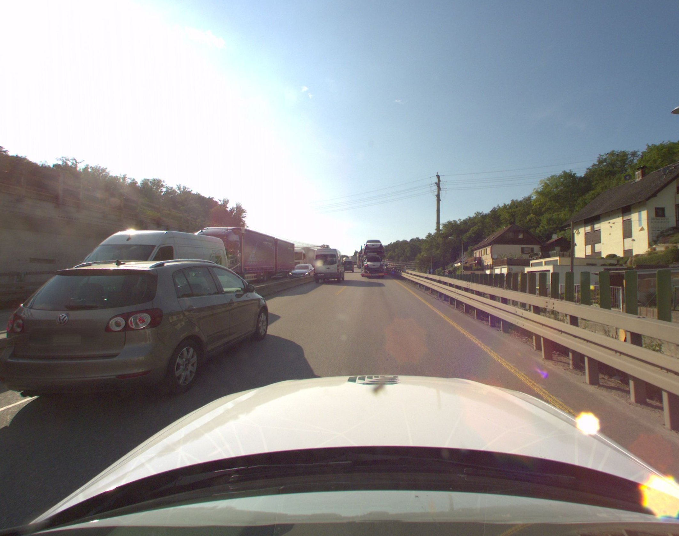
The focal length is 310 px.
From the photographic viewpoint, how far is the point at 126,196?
20.6m

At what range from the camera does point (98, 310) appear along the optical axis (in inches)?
116

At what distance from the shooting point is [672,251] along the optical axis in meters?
23.2

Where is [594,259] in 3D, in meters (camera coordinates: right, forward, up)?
(26.41, 29.64, 0.85)

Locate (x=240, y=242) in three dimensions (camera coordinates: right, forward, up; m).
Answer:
(-6.58, 21.82, 1.76)

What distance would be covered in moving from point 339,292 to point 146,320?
41.8ft

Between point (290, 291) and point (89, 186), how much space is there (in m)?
12.3

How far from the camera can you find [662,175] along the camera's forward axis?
29.6 metres

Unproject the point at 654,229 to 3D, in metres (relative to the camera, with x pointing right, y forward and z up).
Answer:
(31.68, 28.09, 3.78)

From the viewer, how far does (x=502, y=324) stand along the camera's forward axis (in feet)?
21.0

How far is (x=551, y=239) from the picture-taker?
206ft

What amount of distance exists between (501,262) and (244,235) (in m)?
41.6

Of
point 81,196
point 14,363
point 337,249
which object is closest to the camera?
point 14,363

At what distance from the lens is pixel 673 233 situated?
88.7 ft

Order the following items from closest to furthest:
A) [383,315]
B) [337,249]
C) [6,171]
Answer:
1. [383,315]
2. [6,171]
3. [337,249]

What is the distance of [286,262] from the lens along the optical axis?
3404cm

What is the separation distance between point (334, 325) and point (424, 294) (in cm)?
746

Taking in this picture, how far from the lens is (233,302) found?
514 cm

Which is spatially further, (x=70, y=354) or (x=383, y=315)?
(x=383, y=315)

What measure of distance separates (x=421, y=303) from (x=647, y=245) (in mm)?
33361

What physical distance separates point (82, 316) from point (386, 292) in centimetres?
1374

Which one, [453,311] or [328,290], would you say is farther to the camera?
[328,290]
